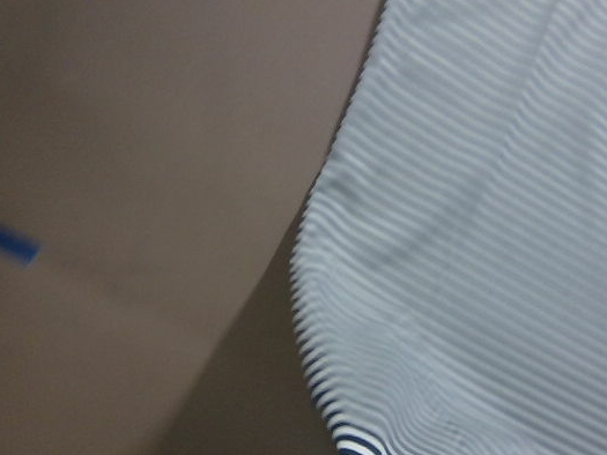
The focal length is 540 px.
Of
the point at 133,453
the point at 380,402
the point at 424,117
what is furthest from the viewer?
the point at 424,117

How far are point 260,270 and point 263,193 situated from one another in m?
0.039

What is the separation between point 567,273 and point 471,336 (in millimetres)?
65

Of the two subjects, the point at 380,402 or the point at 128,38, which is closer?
the point at 380,402

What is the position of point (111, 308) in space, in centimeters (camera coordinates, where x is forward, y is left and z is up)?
(25.7, 9.2, -3.9)

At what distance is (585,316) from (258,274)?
0.580 ft

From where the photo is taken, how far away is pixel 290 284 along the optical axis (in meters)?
0.269

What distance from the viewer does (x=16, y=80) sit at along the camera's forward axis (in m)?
0.254

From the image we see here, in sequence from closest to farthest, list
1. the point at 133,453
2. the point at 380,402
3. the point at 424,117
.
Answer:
the point at 380,402 → the point at 133,453 → the point at 424,117

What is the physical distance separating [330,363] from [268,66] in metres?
0.148

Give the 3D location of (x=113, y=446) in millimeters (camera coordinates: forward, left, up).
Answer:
(254, 91, -105)

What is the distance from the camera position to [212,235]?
10.43 inches

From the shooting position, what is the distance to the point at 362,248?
272 mm

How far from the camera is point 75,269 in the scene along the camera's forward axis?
25.5 centimetres

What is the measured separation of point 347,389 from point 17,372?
15.4cm

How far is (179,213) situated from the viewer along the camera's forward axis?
0.863 ft

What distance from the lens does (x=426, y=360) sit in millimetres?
274

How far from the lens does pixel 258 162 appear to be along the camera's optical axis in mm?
270

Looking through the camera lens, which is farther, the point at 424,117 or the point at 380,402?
the point at 424,117

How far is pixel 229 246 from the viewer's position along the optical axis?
0.873 feet

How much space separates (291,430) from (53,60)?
21.3 cm

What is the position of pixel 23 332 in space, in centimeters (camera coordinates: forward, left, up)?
(25.0, 13.1, -4.9)

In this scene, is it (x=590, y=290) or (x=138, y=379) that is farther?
(x=590, y=290)
